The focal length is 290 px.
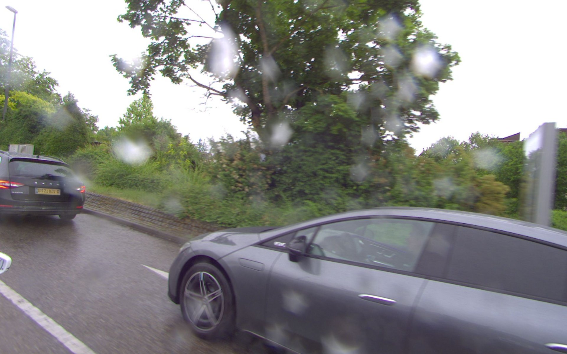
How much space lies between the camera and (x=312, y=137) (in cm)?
711

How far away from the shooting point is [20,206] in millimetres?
5630

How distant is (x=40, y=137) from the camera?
17354mm

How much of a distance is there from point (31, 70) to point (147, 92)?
43.5 metres

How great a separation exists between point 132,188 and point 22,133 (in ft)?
39.4

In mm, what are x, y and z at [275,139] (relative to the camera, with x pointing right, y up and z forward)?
(-266, 1192, 8010)

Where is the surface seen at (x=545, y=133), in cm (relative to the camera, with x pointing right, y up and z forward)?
(397, 76, 444)

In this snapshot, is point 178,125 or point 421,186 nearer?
point 421,186

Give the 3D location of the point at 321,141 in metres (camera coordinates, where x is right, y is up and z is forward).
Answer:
(0.93, 1.06, 7.39)

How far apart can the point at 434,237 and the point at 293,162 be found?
530cm

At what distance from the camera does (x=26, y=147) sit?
16514 millimetres

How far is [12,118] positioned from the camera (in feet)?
63.2

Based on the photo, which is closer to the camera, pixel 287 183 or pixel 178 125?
pixel 287 183

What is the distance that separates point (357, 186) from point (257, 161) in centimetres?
263

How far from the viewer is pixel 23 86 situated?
38972mm

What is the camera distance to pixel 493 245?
1.87 m

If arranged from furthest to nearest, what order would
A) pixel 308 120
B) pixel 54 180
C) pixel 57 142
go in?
pixel 57 142, pixel 308 120, pixel 54 180

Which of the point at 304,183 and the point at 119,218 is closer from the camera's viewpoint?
the point at 304,183

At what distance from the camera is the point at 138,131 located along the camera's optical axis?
18473 millimetres

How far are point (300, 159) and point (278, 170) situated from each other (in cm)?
101

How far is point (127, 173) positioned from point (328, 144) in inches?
359

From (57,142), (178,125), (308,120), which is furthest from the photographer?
(178,125)

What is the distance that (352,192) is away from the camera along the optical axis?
7069 millimetres
